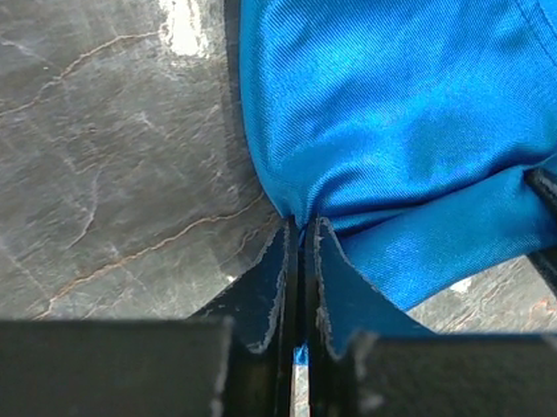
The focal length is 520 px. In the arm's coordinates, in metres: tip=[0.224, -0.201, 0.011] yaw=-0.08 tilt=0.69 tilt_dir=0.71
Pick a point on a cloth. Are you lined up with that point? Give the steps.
Cloth: pixel (470, 16)
Spot straight below the gripper: (296, 223)
Offset right in the picture ≈ 0.059 m
Offset up in the picture ≈ 0.056 m
Picture right, in the arm's axes = (cos(yaw), sin(yaw)) = (cos(-0.08), sin(-0.08)) = (0.997, -0.080)
Picture up, in the arm's axes = (-sin(yaw), cos(yaw)) = (0.080, 0.997)
Move = offset right · picture right + offset up · picture up = 0.059 · (0.997, -0.080) + 0.056 · (0.080, 0.997) = (0.063, 0.051) m
Target = tip + move = (0.224, -0.201) + (0.063, 0.051) = (0.287, -0.150) m
Distance to move = √(0.063² + 0.051²) = 0.081 m
Lined up (within 0.02 m)? 0.081 ≥ 0.02, so no
